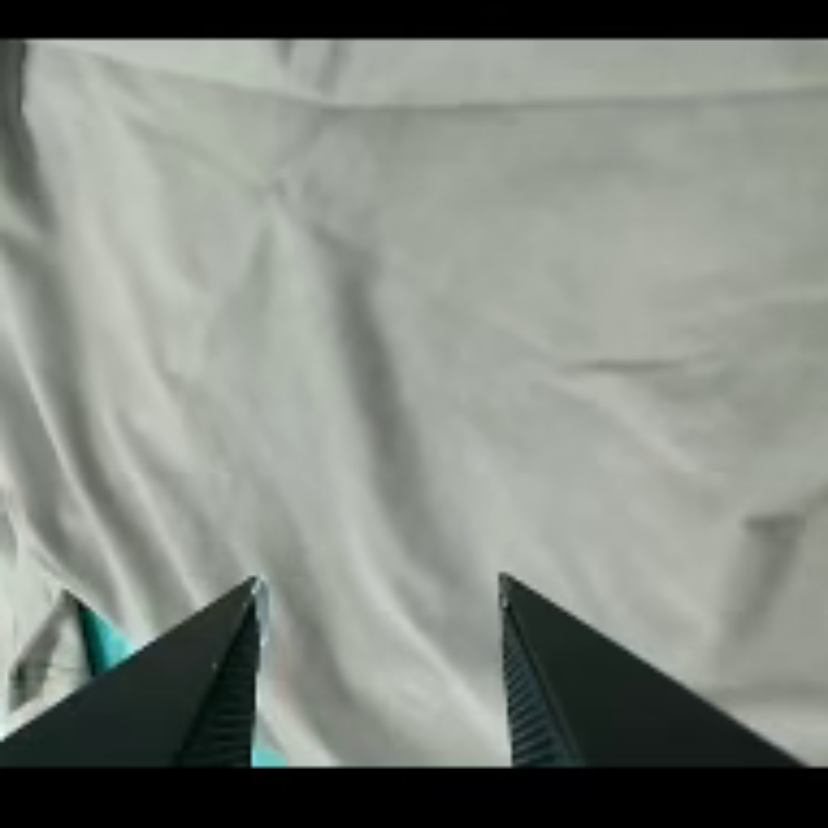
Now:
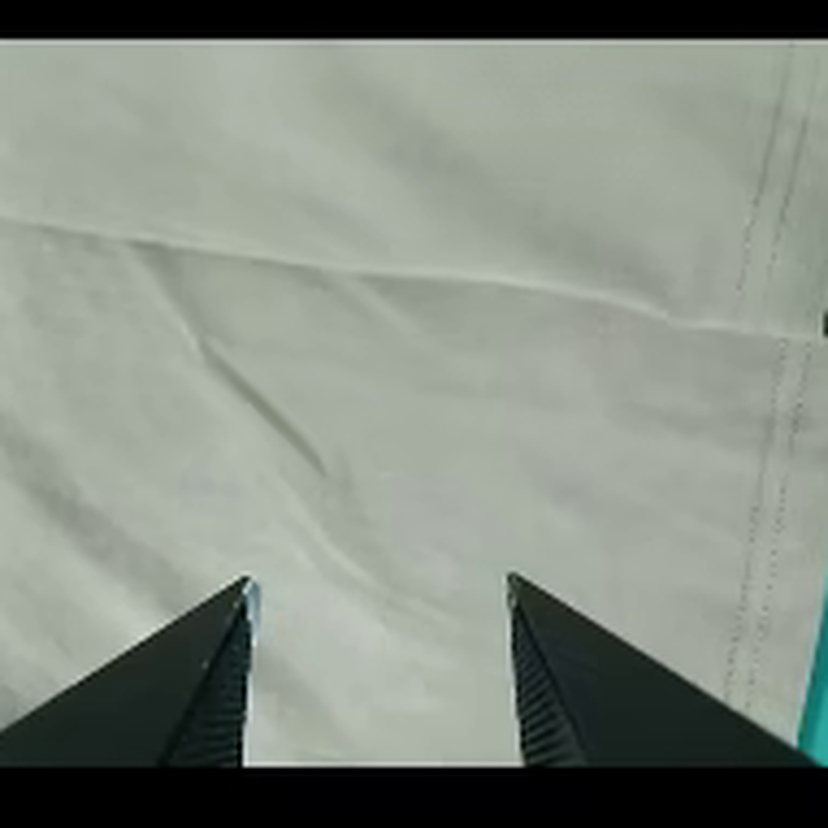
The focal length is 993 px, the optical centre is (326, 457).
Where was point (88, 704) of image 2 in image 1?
on the gripper
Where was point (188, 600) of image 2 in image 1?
[434, 613]
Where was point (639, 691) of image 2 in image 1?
on the gripper
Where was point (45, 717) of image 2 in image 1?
on the gripper
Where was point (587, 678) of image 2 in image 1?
on the gripper
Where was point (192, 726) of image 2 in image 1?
on the gripper
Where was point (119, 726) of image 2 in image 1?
on the gripper
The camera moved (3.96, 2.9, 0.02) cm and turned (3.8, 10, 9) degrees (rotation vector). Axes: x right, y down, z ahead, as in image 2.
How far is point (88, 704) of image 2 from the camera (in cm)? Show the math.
Same point in image 1: it moves with the camera, so can't triangulate
Estimated depth ≈ 11.8 cm
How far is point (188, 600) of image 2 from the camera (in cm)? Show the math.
Same point in image 1: (434, 613)
Lens distortion: small
With the camera's turn undone = (434, 613) rotated by (-3.8, -10, -9) degrees = (290, 675)
Shift in x = 290 - 188 = 102 px
Pixels from centre = 290 - 326 = -36 px
Depth = (focal length · move right - pixels from centre · move ahead) / shift = (993 · 3.96 - (-36) · 0.02) / 102 = (3932.28 - (-0.72)) / 102 = 3933 / 102 = 38.6 cm
